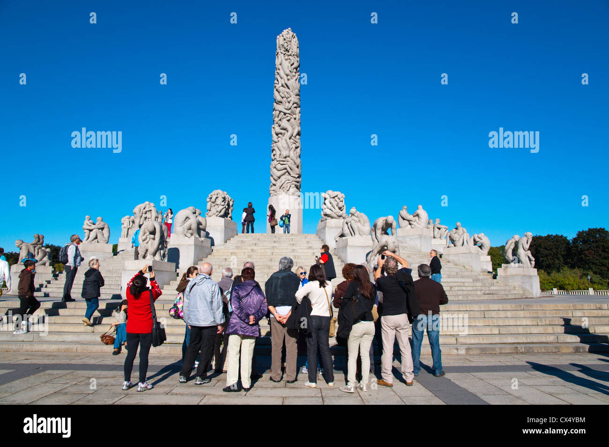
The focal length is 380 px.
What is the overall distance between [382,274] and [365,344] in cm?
128

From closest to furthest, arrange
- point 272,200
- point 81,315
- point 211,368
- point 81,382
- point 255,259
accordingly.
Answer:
point 81,382
point 211,368
point 81,315
point 255,259
point 272,200

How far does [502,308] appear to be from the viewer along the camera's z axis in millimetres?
8734

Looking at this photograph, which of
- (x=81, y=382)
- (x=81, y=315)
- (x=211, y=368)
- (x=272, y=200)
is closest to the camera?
(x=81, y=382)

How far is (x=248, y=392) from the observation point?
459 cm

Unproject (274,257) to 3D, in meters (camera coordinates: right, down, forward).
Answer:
(-1.15, 1.30, 14.81)

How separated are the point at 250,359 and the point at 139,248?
346 inches

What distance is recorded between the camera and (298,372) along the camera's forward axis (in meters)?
5.68

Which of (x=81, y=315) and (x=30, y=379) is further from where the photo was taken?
(x=81, y=315)

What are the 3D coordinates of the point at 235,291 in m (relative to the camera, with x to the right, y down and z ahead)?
(-0.86, 0.85, 4.82)

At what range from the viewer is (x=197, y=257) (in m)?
14.9

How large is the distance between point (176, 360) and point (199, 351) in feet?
4.30

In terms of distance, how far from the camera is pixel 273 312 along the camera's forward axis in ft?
16.5

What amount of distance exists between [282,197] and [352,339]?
70.8 ft

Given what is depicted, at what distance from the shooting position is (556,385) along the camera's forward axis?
4.88m

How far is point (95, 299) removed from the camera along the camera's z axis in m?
7.95

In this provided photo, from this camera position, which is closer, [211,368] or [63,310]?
[211,368]

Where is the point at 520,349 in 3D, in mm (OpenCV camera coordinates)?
(3964, 2302, 7043)

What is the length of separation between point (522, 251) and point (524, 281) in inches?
52.3

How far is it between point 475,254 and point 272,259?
8.91 m

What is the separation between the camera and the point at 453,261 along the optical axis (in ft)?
56.9

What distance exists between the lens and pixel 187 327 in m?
5.47

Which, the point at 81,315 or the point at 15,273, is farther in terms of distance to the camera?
the point at 15,273
